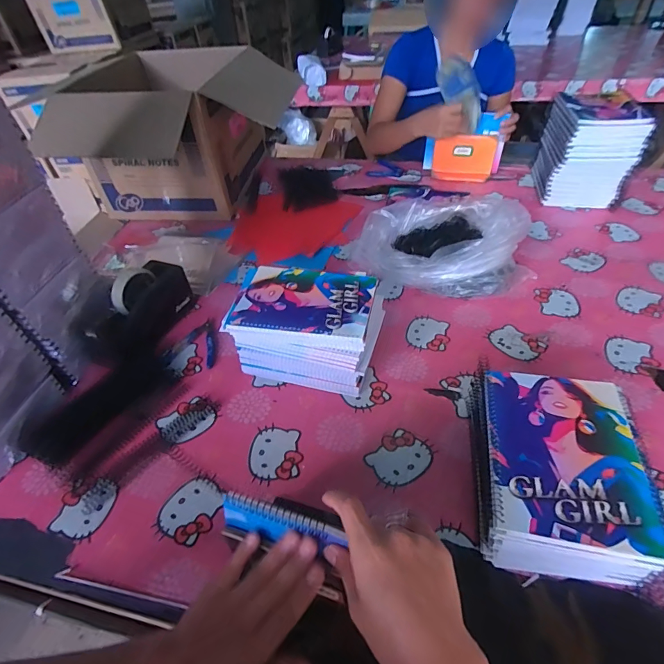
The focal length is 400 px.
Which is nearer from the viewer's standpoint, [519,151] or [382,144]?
[382,144]

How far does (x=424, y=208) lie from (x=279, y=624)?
2.632 feet

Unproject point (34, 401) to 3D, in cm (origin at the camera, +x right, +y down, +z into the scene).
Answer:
(-45.3, 10.7, 60.3)

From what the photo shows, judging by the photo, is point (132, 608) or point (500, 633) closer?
point (500, 633)

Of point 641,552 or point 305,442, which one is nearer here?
point 641,552

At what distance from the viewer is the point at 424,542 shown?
299 mm

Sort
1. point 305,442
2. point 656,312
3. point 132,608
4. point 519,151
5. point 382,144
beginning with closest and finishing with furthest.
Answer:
point 132,608 < point 305,442 < point 656,312 < point 382,144 < point 519,151

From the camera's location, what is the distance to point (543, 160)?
41.53 inches

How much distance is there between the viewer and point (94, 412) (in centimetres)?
61.0

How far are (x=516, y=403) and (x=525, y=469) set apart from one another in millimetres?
85

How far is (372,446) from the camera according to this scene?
21.87 inches

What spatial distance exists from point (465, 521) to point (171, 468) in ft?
1.29

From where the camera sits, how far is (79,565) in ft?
1.54

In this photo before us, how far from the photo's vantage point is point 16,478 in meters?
0.56

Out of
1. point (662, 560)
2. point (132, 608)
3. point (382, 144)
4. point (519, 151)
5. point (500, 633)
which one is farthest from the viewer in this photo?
point (519, 151)

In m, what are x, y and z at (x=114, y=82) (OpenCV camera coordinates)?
(-0.662, -0.760, 1.236)

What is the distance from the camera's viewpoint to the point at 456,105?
3.331ft

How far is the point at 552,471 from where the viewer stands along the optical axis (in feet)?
1.34

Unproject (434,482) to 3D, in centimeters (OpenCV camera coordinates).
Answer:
(13.3, 19.6, 51.4)

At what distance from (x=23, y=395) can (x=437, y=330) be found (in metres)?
0.67

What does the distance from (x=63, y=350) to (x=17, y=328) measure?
0.288 feet

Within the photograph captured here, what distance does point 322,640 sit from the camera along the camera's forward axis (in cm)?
39.3

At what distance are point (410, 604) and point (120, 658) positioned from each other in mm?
252
